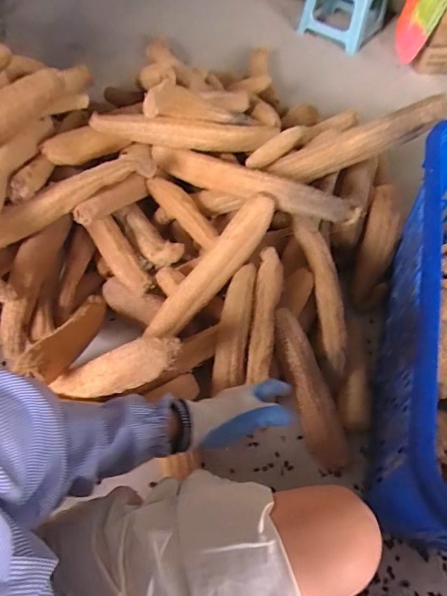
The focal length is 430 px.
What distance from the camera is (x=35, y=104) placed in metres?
0.841

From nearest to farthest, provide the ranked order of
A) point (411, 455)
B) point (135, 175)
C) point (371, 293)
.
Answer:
point (411, 455) < point (135, 175) < point (371, 293)

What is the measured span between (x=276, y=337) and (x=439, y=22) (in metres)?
1.462

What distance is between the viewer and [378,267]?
41.75 inches

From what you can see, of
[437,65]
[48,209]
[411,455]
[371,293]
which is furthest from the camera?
[437,65]

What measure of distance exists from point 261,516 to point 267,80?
4.555 feet

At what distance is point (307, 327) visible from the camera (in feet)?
3.152

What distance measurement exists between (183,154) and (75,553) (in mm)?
823

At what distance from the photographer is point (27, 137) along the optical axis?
0.874m

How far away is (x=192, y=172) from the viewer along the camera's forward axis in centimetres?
101.5

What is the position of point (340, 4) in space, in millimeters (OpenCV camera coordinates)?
(499, -1255, 1824)

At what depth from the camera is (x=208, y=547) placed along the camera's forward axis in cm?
37.8

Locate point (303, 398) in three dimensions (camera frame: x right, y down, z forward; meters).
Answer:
(0.161, 0.202, 0.860)

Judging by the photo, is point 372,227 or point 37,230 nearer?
point 37,230

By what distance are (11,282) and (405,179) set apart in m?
1.162

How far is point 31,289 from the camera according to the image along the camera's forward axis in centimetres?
92.7

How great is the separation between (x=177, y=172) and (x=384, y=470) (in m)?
0.783

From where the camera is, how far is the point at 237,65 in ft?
5.565

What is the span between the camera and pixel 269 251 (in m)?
0.871

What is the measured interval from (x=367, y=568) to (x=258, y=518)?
104mm

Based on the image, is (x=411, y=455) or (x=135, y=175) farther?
(x=135, y=175)

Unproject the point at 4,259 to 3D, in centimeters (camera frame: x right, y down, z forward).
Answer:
(-50.4, -8.9, 98.1)

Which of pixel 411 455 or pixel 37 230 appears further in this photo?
pixel 37 230
